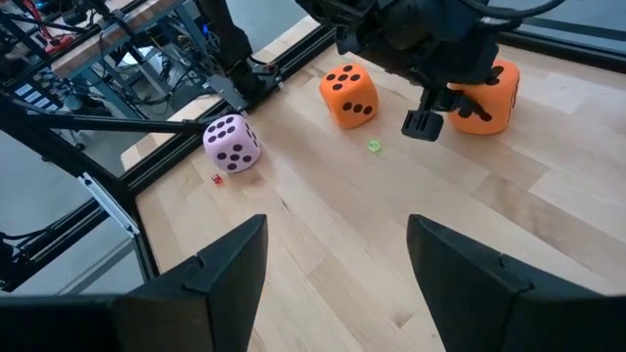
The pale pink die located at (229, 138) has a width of 9 cm.
